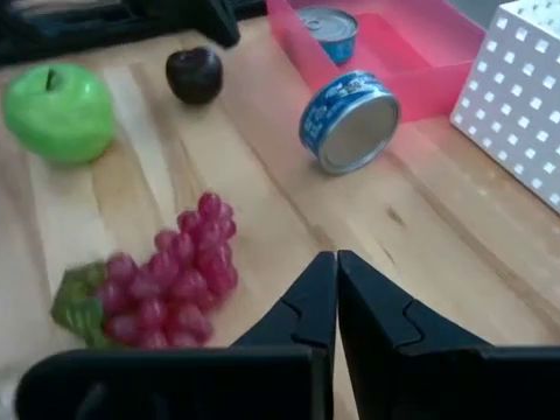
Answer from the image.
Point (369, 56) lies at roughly 472 millimeters from the camera.
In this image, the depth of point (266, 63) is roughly 457 millimeters.
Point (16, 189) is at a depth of 332 millimeters.
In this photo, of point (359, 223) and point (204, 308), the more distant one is point (359, 223).
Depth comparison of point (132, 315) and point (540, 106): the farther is point (540, 106).
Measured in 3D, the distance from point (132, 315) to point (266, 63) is 337 millimeters.
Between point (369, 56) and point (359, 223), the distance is 264 millimeters.
